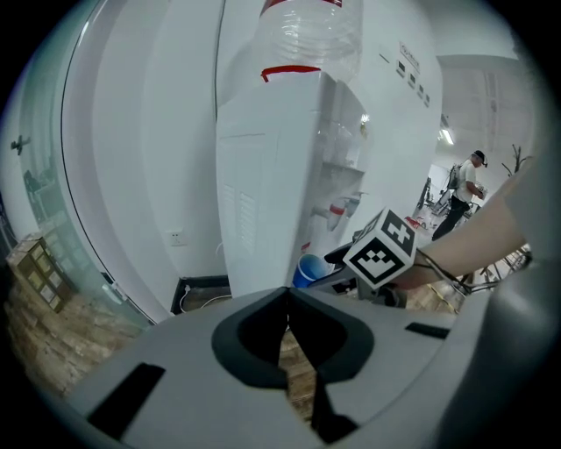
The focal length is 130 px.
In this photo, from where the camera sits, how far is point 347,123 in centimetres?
14.4

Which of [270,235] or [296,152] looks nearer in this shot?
[296,152]

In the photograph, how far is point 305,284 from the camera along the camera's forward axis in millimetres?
261

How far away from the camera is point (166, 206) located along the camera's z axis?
0.419 metres

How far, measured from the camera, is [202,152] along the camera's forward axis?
375 mm

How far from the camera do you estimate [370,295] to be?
0.158 meters

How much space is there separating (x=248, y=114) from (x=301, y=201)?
163 millimetres

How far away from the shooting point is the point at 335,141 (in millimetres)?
143

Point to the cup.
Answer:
(307, 270)

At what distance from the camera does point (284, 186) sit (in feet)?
0.525

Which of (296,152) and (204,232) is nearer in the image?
(296,152)

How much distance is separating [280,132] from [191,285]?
0.858 metres

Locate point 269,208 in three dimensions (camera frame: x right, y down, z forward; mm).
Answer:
(-18, -23, 191)

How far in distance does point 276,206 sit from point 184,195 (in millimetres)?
442

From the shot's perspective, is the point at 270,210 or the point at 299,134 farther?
the point at 270,210

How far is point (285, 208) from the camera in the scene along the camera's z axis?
169 millimetres

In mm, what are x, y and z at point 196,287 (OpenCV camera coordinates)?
(-493, 369, 650)

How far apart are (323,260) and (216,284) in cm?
64.0
